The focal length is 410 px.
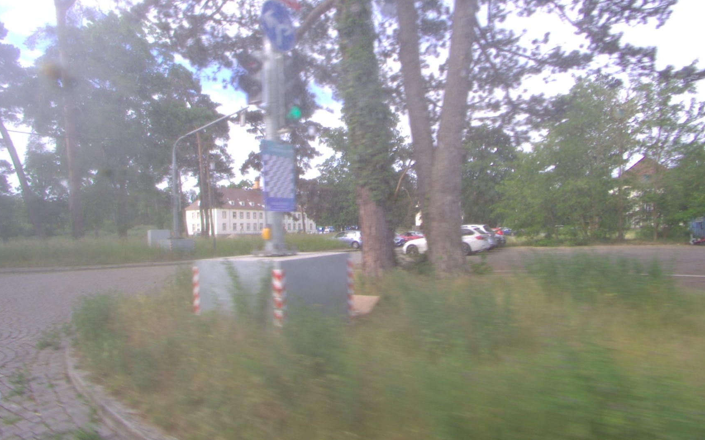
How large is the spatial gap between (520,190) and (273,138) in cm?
2761

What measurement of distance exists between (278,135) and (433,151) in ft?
13.8

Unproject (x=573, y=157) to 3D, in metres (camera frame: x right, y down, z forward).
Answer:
(12.75, -3.45, 23.28)

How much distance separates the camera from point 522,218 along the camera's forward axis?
2928 cm

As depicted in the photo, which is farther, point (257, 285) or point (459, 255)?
point (459, 255)

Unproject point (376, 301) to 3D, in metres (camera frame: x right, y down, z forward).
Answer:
(0.37, 1.22, 6.27)

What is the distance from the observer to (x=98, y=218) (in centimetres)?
3306

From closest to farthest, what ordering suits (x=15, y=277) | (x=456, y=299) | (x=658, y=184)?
(x=456, y=299)
(x=15, y=277)
(x=658, y=184)

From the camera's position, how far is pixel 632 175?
25.3 m

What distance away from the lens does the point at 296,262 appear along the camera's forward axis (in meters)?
4.45

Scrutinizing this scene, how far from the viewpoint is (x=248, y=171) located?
4038cm

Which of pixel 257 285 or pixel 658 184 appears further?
pixel 658 184

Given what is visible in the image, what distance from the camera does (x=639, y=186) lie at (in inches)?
893

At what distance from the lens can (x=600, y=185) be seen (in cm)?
2314

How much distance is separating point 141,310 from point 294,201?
2832mm

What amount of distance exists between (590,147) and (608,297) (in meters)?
22.9

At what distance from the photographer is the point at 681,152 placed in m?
21.3

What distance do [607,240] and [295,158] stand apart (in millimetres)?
27621

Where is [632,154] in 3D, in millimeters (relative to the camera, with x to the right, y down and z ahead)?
(16483, -3708, 23766)

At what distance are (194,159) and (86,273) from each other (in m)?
46.7

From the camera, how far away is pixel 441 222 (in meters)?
7.96

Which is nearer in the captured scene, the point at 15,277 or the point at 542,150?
the point at 15,277

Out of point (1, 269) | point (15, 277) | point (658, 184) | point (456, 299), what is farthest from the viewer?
point (658, 184)
